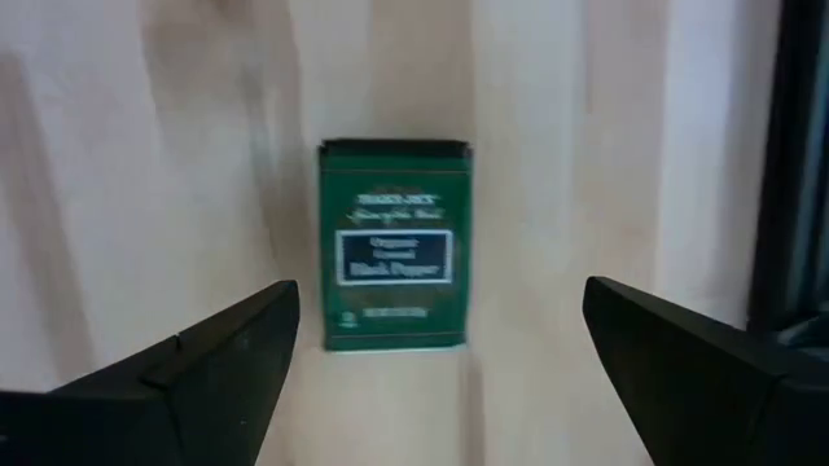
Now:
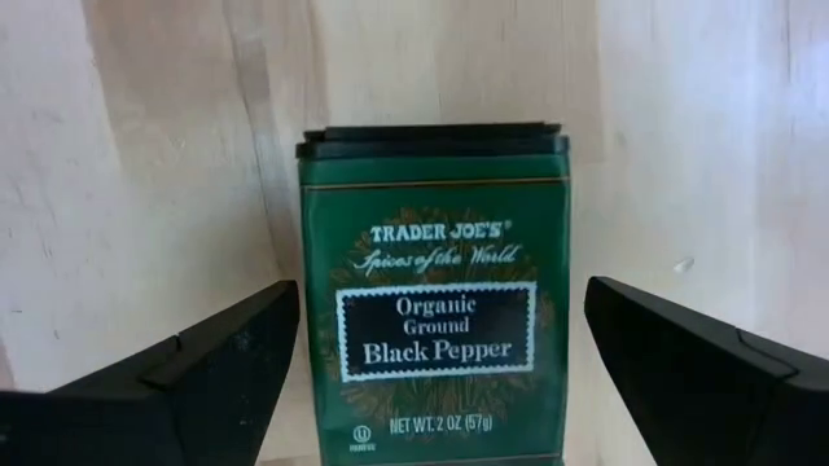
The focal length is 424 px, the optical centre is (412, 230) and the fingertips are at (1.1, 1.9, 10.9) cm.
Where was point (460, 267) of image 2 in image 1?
[408, 220]
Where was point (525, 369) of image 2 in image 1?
[445, 281]
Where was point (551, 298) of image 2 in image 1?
[460, 240]
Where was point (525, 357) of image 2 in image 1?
[444, 274]
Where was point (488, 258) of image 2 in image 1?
[425, 215]
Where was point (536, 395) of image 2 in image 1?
[451, 297]
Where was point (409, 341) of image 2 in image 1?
[378, 262]
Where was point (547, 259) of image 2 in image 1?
[458, 217]
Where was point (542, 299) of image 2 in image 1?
[455, 240]
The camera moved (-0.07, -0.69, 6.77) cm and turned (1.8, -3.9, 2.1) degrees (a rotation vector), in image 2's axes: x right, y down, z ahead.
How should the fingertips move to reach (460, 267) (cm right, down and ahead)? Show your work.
Match in image 1: (408, 220)
Lens distortion: small
Without the rotation = (408, 220) rotated by (-1.8, 3.9, -2.1) degrees = (437, 233)
Parallax in y = 233 - 267 = -34 px
Pixels from centre = 233 - 230 = 3 px
Depth = (focal length * move down - pixels from centre * move ahead) / parallax = (424 * (-0.69) - 3 * 6.77) / (-34) = (-292.56 - 20.31) / (-34) = -312.87 / (-34) = 9.2 cm
Right of the camera = (x - centre x) * depth / focal length = (460 - 412) * 9.2 / 424 = 1.0 cm
Down from the camera = (y - centre y) * depth / focal length = (267 - 230) * 9.2 / 424 = 0.8 cm
From the fingertips = (right, down, depth) - fingertips = (1.0, 0.8, 9.2) - (1.1, 1.9, 10.9) = (-0.1, -1.1, -1.7) cm
If I closed now, would that point be between the fingertips? maybe
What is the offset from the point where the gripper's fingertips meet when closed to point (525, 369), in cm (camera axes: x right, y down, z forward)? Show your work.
Match in image 1: (445, 281)
Lens distortion: small
Without the rotation = (445, 281) rotated by (-1.8, 3.9, -2.1) degrees = (477, 293)
Parallax in y = 293 - 369 = -76 px
Pixels from centre = 293 - 230 = 63 px
Depth = (focal length * move down - pixels from centre * move ahead) / parallax = (424 * (-0.69) - 63 * 6.77) / (-76) = (-292.56 - 426.51) / (-76) = -719.07 / (-76) = 9.5 cm
Right of the camera = (x - centre x) * depth / focal length = (525 - 412) * 9.5 / 424 = 2.5 cm
Down from the camera = (y - centre y) * depth / focal length = (369 - 230) * 9.5 / 424 = 3.1 cm
From the fingertips = (right, down, depth) - fingertips = (2.5, 3.1, 9.5) - (1.1, 1.9, 10.9) = (1.4, 1.2, -1.4) cm
If I closed now, would that point be between the fingertips? yes
